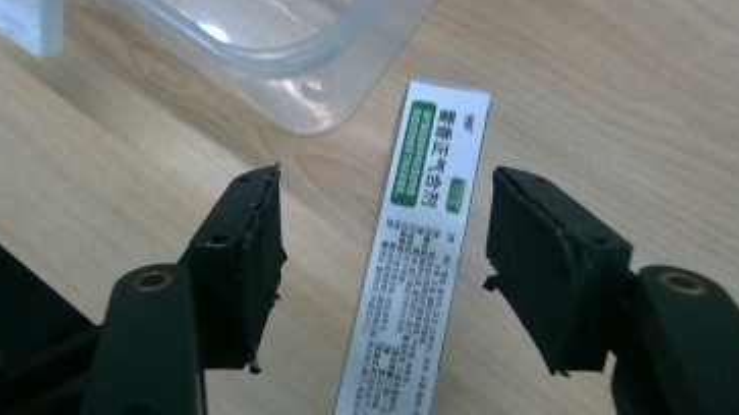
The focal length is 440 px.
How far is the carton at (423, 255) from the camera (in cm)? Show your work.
True size ≈ 2.6 cm
Edges: (373, 245), (456, 263)
Size in pixels = √((456 − 373)² + (263 − 245)²) = 85 px
Distance = focal length × true size ÷ size in pixels = 440 × 2.6 ÷ 85 = 13.5 cm
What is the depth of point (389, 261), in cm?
13.9
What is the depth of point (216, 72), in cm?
25.7
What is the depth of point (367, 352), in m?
0.134
